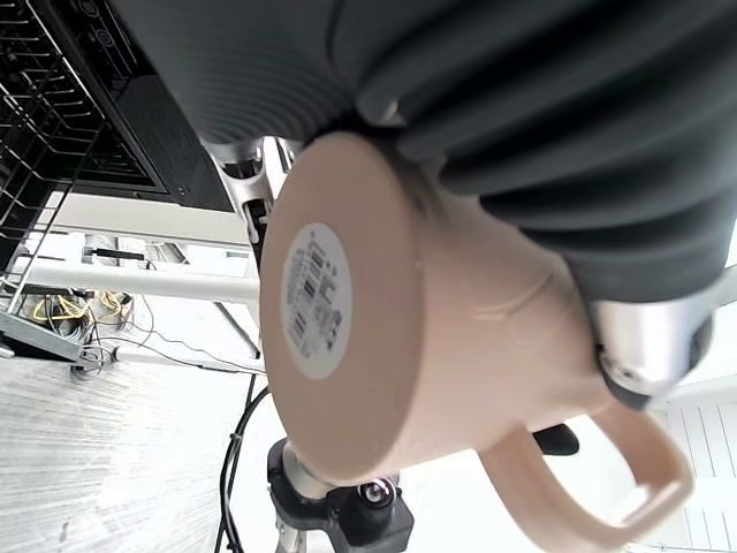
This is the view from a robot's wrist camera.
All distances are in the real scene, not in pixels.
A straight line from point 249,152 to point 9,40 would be 510 millimetres long.
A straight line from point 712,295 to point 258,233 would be 156 millimetres long.
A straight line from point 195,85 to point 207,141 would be 23 millimetres long.
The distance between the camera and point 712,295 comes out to 76 millimetres.
